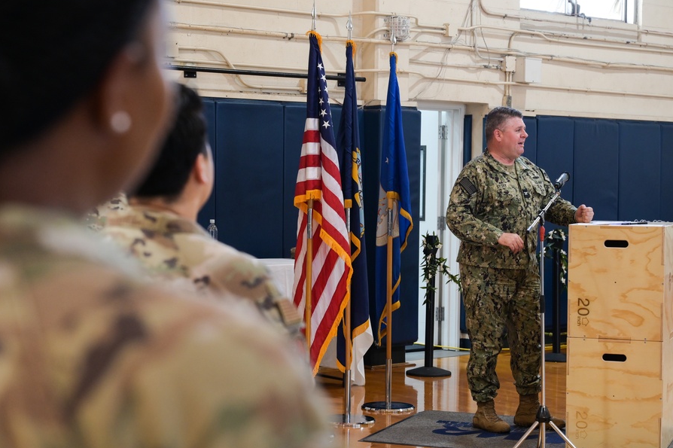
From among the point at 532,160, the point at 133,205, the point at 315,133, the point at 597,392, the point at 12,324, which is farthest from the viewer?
the point at 532,160

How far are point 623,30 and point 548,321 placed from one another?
315cm

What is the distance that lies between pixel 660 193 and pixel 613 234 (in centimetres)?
517

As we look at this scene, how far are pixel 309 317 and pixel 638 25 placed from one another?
18.5 feet

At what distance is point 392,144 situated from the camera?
22.4 feet

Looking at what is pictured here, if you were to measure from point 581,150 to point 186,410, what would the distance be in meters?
9.38

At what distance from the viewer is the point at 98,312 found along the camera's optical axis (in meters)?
0.51

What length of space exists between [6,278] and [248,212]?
23.3 ft

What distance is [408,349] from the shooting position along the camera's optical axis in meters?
8.86

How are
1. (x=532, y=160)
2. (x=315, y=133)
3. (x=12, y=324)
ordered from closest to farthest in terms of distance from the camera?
1. (x=12, y=324)
2. (x=315, y=133)
3. (x=532, y=160)

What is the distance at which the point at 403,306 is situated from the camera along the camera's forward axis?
8.32 meters

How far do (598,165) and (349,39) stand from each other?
3962 millimetres

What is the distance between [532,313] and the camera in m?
5.62

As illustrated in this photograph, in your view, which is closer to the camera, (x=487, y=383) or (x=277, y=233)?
(x=487, y=383)

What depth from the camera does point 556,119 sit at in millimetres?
9310

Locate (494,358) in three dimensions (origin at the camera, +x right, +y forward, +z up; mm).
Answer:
(932, 5724, -788)

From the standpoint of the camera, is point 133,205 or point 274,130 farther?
point 274,130

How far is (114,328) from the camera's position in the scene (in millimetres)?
511

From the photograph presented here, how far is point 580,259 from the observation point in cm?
527

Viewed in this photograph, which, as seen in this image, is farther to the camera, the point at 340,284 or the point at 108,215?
the point at 340,284

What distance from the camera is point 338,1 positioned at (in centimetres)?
808

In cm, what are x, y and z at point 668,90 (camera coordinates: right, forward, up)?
(345, 1016, 139)

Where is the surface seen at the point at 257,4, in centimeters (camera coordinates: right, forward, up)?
(-62, 764, 173)
